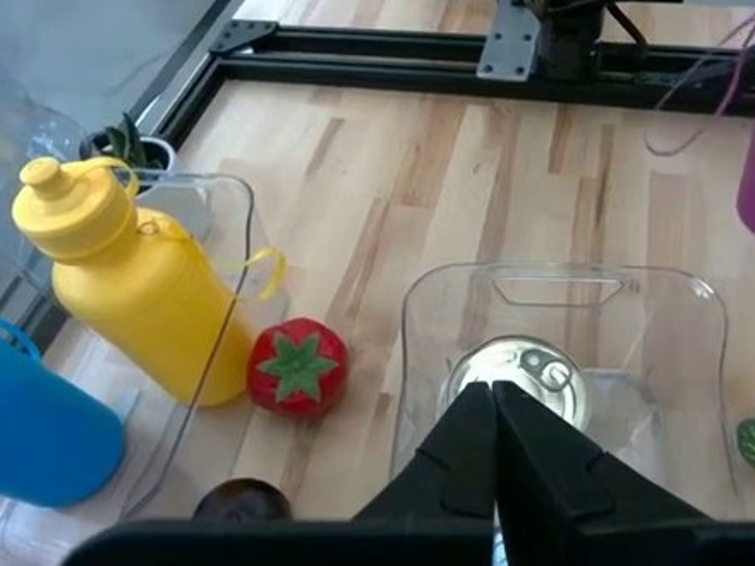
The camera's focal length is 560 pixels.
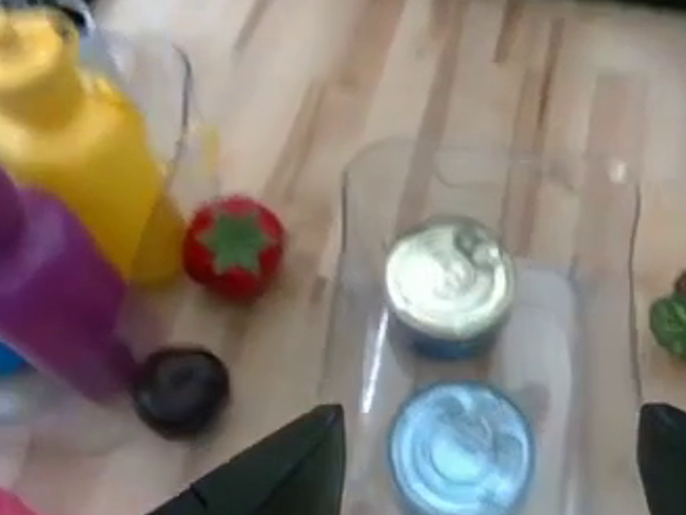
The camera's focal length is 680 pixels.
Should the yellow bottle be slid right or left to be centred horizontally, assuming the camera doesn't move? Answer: right
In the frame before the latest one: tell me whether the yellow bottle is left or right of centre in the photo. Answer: left
